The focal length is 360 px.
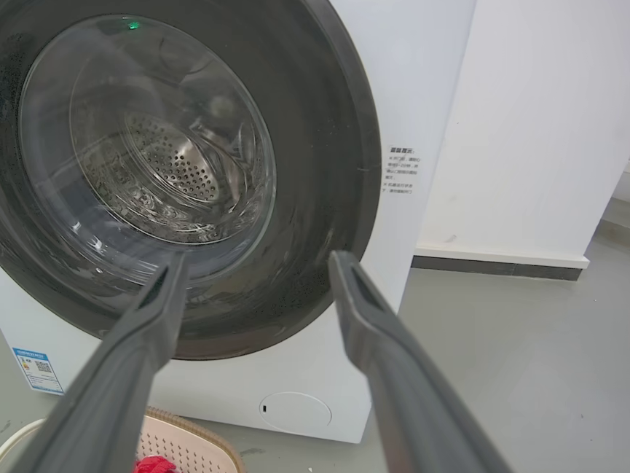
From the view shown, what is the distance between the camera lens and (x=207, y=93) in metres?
0.365

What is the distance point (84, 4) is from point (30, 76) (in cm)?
11.0

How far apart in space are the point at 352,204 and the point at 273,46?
14.9cm

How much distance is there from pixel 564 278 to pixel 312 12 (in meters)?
1.206

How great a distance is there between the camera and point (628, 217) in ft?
4.422

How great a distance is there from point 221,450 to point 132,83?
470 mm

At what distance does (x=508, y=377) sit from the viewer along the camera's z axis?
826 mm

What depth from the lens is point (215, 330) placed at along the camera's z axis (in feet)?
1.459

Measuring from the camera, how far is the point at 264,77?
308 millimetres

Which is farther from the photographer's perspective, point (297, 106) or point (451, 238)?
point (451, 238)

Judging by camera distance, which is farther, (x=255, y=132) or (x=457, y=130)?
(x=457, y=130)

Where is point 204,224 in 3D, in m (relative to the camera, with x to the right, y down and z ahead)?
(-0.148, -0.017, 0.467)

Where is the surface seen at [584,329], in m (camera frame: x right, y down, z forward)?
(0.658, 0.229, 0.987)

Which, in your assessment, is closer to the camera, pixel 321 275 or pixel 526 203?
pixel 321 275

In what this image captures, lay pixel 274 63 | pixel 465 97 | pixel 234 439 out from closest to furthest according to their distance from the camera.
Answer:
pixel 274 63 → pixel 234 439 → pixel 465 97

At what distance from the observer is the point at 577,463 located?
0.669 metres

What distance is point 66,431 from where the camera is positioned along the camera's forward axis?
5.7 centimetres

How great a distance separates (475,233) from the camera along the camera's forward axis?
3.673ft

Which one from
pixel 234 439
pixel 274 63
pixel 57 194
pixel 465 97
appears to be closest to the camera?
pixel 274 63

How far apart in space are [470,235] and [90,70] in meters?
1.045

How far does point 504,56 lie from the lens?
88.2cm

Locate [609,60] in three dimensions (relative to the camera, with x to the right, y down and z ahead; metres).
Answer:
(0.646, -0.387, 0.884)

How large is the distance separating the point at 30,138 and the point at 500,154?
1018 mm
